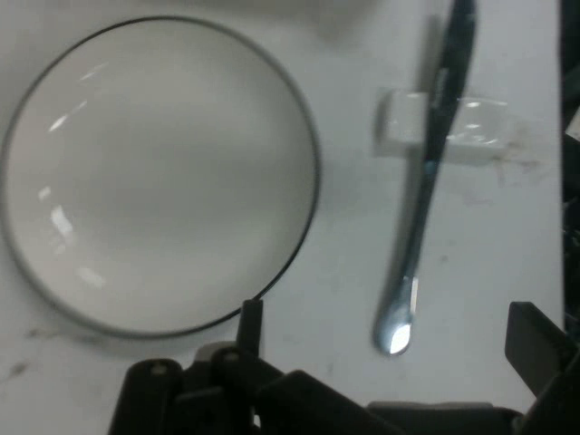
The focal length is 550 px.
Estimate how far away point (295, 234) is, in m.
0.329
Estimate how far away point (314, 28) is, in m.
0.347
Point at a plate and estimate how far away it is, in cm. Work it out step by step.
Position in the image: (159, 160)
Opposite edges: (159, 18), (159, 334)
Apparent size = 334 - 18 = 316 px
Real size: about 18.9 cm
Distance = focal length * real size / apparent size = 550 * 18.9 / 316 = 32.9 cm
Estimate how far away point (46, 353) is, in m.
0.324
